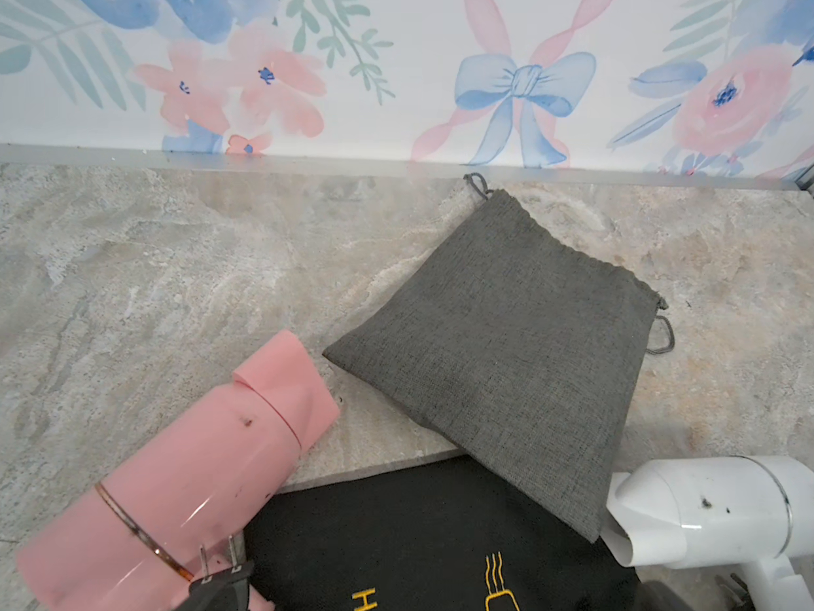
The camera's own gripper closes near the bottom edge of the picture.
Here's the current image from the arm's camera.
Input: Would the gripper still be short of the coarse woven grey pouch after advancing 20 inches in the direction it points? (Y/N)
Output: N
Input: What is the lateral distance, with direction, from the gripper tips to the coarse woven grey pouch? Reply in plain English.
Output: 2.0 inches right to line up with the coarse woven grey pouch.
